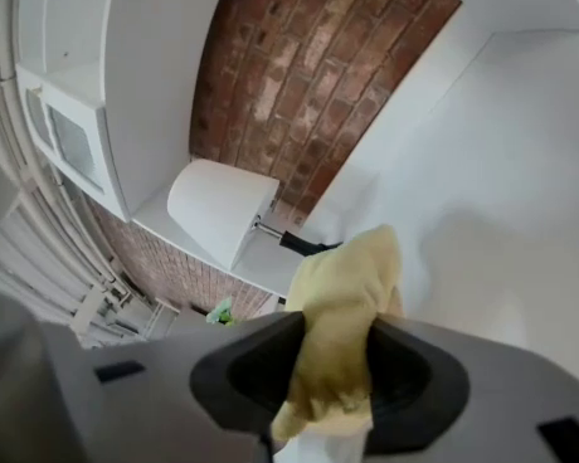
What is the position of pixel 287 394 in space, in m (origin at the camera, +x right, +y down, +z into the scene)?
(-0.005, 0.094, 0.094)

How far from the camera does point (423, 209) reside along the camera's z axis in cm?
21.3

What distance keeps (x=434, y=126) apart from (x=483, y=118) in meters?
0.113

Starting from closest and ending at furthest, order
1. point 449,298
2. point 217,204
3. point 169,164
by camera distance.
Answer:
point 449,298
point 217,204
point 169,164

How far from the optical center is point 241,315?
6.056 feet

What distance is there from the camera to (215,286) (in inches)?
57.45

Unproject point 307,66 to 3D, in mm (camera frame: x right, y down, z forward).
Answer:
(26, -381, 353)

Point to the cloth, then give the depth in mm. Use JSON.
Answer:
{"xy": [340, 306], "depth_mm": 99}

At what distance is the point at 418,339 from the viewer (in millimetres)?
64

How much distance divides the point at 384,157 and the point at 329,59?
0.860ft

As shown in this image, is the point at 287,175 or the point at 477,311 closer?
the point at 477,311

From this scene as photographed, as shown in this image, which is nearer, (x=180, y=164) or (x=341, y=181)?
(x=341, y=181)

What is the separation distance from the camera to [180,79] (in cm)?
34.1

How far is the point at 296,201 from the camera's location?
2.132 ft

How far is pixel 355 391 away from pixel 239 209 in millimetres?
292

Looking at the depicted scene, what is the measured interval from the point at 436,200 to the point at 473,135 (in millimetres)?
104

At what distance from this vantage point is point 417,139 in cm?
28.6

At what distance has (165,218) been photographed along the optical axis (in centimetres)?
47.2
